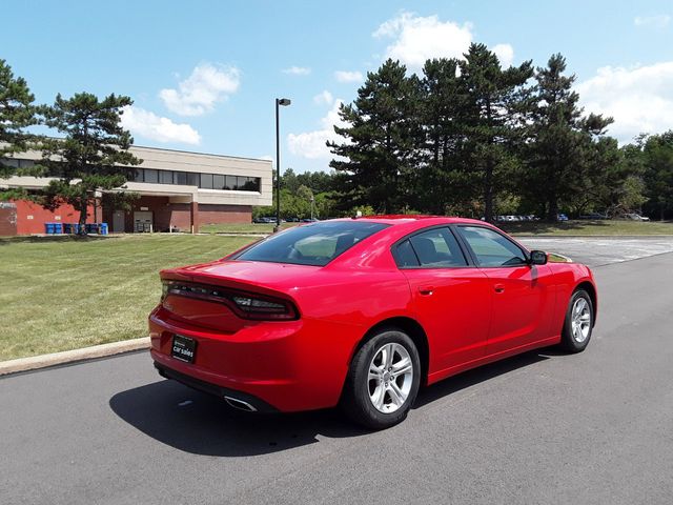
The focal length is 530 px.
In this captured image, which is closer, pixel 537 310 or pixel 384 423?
pixel 384 423

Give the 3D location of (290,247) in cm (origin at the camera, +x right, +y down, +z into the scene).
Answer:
(-38, -4, 444)

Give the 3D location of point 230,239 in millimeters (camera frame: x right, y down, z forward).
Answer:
(-6265, -779, 31562)

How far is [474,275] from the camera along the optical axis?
14.9ft

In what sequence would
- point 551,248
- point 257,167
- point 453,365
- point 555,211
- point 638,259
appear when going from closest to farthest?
point 453,365, point 638,259, point 551,248, point 555,211, point 257,167

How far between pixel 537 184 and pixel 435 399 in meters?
52.2

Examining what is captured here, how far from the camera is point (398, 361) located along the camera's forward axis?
397cm

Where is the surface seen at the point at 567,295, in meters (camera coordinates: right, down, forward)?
(2.45, 0.45, 5.64)

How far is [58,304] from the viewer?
8750 millimetres

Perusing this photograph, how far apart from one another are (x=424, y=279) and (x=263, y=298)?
1.33 meters

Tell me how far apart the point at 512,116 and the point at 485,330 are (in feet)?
159

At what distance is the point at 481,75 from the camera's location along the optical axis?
151ft

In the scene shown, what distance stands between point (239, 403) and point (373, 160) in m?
43.1

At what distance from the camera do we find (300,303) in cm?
338

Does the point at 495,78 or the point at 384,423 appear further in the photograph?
the point at 495,78

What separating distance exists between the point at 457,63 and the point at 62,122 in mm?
33988

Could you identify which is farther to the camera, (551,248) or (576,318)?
(551,248)

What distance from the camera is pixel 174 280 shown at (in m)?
4.05

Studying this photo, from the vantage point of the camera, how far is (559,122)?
48.4m

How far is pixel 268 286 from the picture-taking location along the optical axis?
11.2 ft

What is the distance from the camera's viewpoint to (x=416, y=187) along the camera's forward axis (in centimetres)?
4712

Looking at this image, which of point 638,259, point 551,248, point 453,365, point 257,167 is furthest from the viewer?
point 257,167

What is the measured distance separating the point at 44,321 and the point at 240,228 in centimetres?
4998
